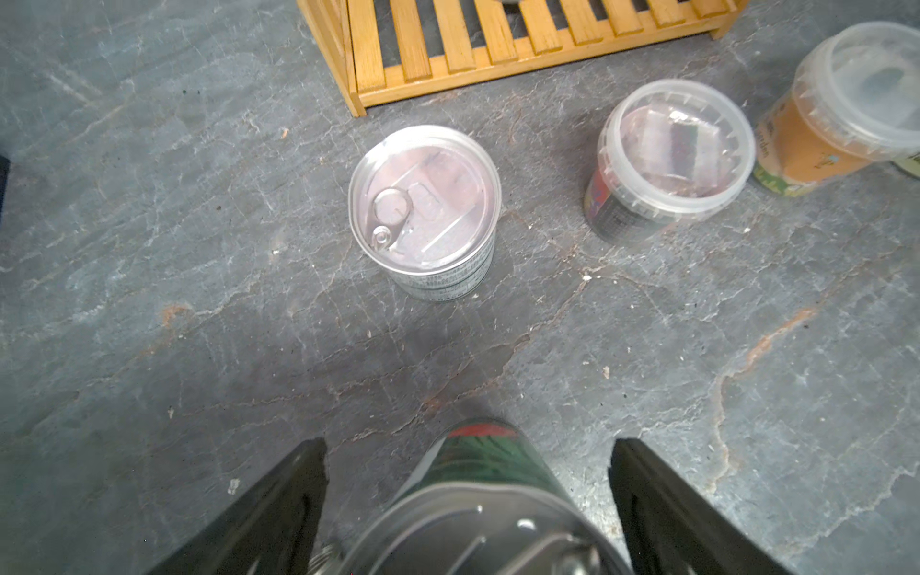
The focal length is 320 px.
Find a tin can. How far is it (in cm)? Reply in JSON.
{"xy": [426, 188], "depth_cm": 16.3}
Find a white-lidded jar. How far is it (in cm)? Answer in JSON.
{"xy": [675, 146], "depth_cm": 16.1}
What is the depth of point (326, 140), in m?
0.241
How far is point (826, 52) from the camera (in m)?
0.167
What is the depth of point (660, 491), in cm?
7.2
